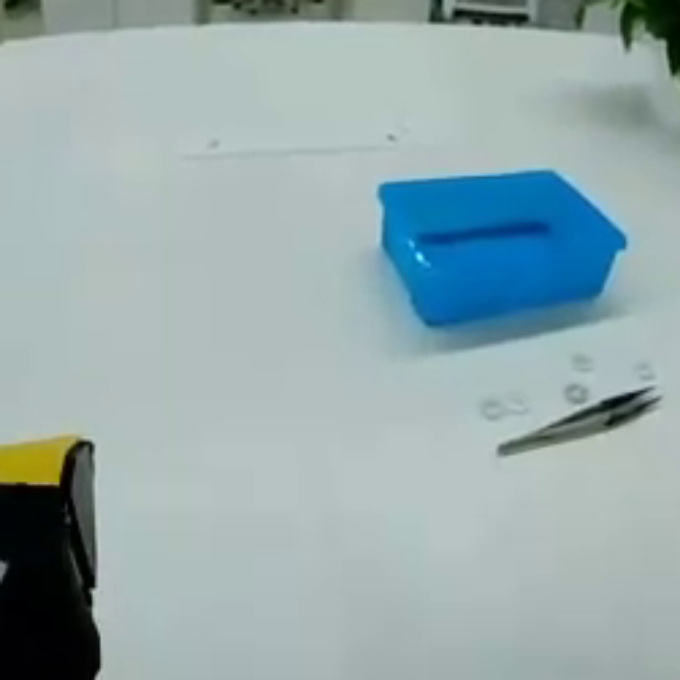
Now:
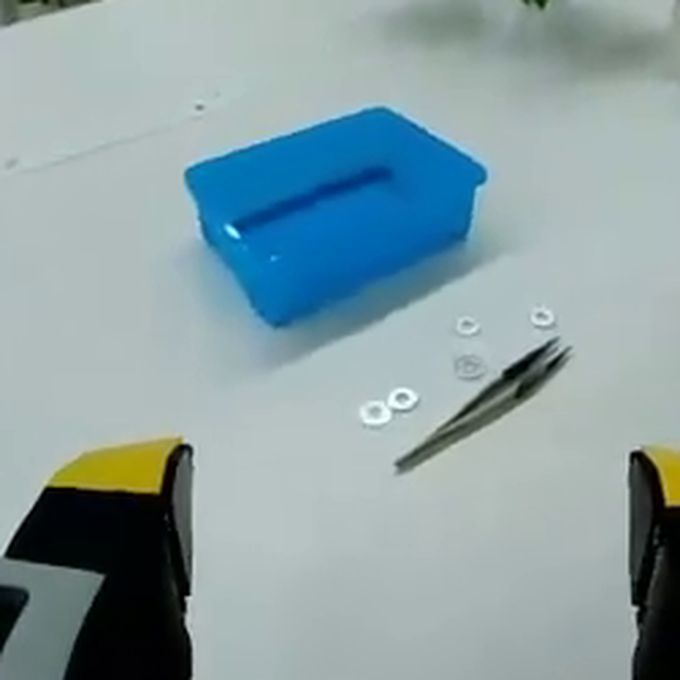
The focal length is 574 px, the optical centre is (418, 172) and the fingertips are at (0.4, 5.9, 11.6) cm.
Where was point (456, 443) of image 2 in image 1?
[549, 447]
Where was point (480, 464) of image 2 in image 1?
[573, 472]
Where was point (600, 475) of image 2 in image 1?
[675, 502]
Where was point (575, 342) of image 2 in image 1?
[666, 395]
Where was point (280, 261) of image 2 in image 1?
[444, 277]
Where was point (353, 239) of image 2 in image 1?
[510, 270]
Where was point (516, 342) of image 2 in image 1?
[618, 383]
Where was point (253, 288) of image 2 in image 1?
[417, 294]
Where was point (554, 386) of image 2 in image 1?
[640, 422]
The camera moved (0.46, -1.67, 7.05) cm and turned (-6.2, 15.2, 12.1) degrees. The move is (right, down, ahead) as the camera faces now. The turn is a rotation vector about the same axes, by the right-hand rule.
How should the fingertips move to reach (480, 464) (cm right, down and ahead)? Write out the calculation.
Same point in image 1: (573, 472)
Lens distortion: large, but it mostly cancels out here
With the camera's turn undone = (573, 472) rotated by (6.2, -15.2, -12.1) degrees = (462, 366)
Parallax in y = 366 − 464 = -98 px
Pixels from centre = 366 − 172 = 194 px
Depth = (focal length × move down − pixels from centre × move ahead) ÷ parallax = (574 × (-1.67) − 194 × 7.05) ÷ (-98) = (-958.58 − 1367.7) ÷ (-98) = -2326.28 ÷ (-98) = 23.7 cm
Right of the camera ≈ 2.9 cm
Down from the camera ≈ 13.3 cm
From the fingertips = (right, down, depth) − fingertips = (2.9, 13.3, 23.7) − (0.4, 5.9, 11.6) = (2.5, 7.4, 12.1) cm
Between the fingers? no
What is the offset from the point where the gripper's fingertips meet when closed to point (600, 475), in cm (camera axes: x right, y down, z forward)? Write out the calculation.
Same point in image 1: (675, 502)
Lens distortion: too large to triangulate
Depth ≈ 23.9 cm
Right of the camera ≈ 8.7 cm
Down from the camera ≈ 14.5 cm
From the fingertips = (right, down, depth) − fingertips = (8.7, 14.5, 23.9) − (0.4, 5.9, 11.6) = (8.3, 8.6, 12.3) cm
Between the fingers? no
